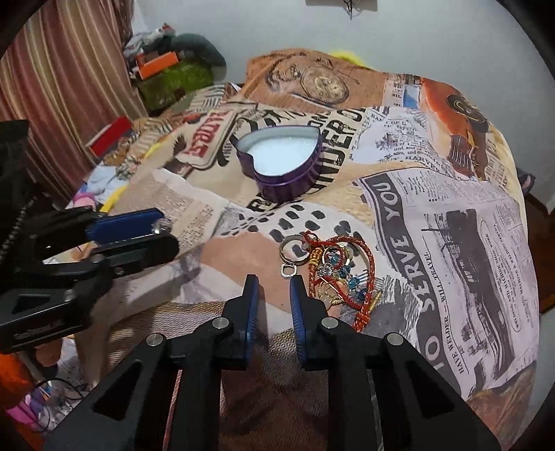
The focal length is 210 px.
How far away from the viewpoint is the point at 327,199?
0.553 ft

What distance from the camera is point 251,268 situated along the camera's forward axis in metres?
0.137

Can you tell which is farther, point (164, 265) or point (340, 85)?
point (340, 85)

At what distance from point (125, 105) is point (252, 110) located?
160.5 centimetres

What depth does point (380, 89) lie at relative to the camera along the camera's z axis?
475 mm

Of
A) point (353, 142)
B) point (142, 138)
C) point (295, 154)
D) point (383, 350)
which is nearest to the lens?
point (383, 350)

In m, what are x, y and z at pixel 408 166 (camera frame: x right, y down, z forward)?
(0.141, -0.065, 0.180)

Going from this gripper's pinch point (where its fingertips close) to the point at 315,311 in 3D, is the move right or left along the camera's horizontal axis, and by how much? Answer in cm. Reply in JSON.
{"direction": "right", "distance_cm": 1.8}

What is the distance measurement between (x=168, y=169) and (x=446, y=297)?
0.339 m

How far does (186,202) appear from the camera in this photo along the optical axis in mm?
228

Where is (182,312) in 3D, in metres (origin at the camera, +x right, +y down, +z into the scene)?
(-0.055, 0.051, 0.118)

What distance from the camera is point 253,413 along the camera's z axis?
73 mm

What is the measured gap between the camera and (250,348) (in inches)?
2.71

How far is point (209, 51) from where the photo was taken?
110.5cm

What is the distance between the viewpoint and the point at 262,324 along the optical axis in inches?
4.38

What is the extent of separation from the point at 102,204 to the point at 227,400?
2.281 feet

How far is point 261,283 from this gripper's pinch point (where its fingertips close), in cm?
0.8

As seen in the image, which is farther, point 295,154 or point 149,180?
point 149,180

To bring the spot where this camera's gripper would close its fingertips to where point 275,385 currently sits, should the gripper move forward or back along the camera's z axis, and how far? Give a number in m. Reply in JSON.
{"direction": "back", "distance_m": 0.046}

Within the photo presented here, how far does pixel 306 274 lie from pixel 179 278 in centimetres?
8.7

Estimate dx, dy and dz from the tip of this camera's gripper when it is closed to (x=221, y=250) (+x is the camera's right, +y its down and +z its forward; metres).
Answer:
(-0.036, -0.021, 0.023)

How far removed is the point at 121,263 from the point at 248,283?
2.68 inches

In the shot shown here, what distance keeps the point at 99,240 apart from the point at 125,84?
1821mm

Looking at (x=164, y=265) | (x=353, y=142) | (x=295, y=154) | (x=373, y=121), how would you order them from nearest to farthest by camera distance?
(x=164, y=265), (x=295, y=154), (x=353, y=142), (x=373, y=121)

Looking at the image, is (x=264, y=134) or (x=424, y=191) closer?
(x=424, y=191)

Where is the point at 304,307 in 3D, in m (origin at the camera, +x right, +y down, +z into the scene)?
(0.015, 0.035, 0.090)

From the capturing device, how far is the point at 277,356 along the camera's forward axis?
9.6cm
